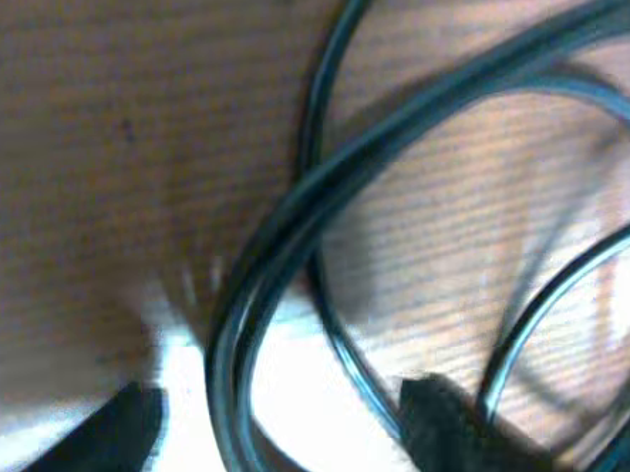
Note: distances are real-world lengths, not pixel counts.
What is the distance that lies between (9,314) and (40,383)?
1.6 cm

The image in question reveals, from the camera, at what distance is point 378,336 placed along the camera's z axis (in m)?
0.116

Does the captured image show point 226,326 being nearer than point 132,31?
No

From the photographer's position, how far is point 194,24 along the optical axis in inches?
3.21

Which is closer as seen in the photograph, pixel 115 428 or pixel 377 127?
pixel 115 428

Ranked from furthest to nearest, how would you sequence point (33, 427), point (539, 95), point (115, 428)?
point (539, 95), point (33, 427), point (115, 428)

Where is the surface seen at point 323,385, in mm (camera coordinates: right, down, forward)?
(2, 37, 114)

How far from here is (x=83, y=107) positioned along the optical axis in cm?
7.9

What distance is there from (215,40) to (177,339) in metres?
0.061

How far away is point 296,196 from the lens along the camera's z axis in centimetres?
9.7

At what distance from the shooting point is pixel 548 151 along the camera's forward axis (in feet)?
0.388

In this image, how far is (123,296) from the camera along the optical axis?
0.297ft

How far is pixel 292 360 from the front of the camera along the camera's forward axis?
0.109 metres

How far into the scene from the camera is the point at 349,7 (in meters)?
0.090

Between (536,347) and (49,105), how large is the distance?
13.7 cm

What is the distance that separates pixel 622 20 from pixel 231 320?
0.375 ft

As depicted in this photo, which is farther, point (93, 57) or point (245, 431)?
point (245, 431)

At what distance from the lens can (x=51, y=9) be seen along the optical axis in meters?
0.073

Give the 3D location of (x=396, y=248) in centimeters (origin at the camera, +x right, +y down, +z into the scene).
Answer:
(1.9, 0.3, 11.0)

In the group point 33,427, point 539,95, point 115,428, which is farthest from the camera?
point 539,95

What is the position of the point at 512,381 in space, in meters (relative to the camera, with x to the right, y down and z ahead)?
(0.057, 0.042, 0.138)

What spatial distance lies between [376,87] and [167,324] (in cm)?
6.6

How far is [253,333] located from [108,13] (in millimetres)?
68
